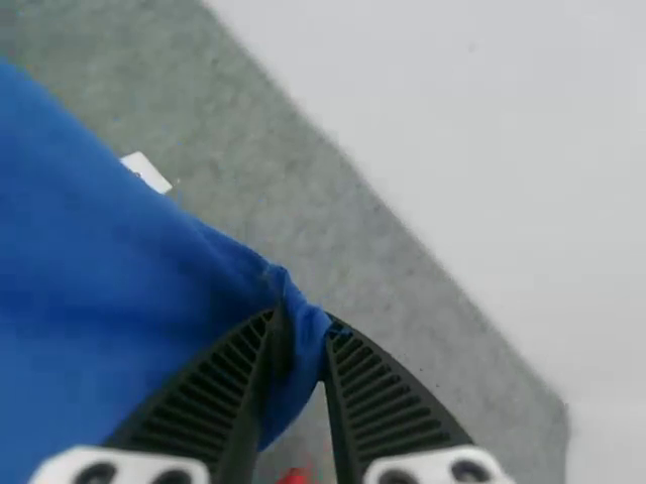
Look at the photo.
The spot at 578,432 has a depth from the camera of 49.0 cm.
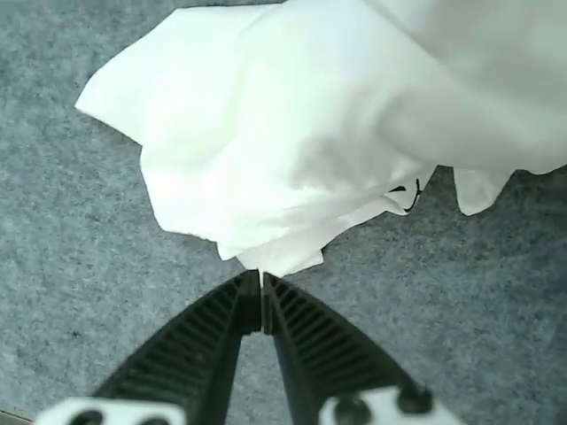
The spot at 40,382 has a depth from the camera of 27.2 cm.
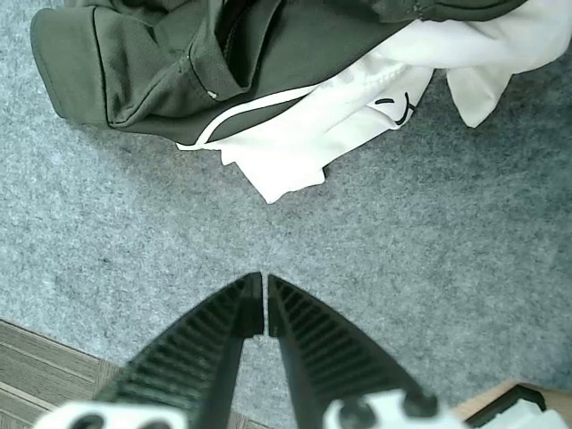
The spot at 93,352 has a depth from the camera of 30.6 cm.
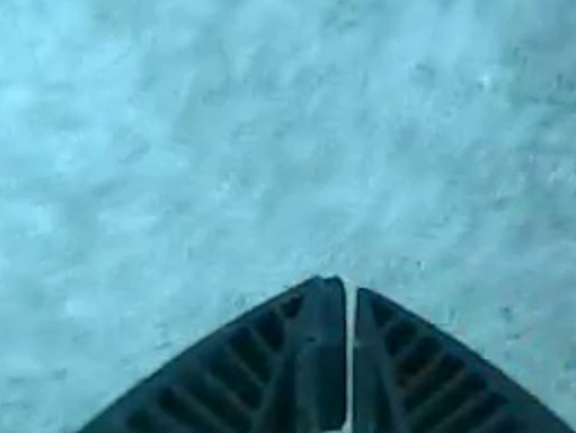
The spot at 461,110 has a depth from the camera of 17.4 cm.
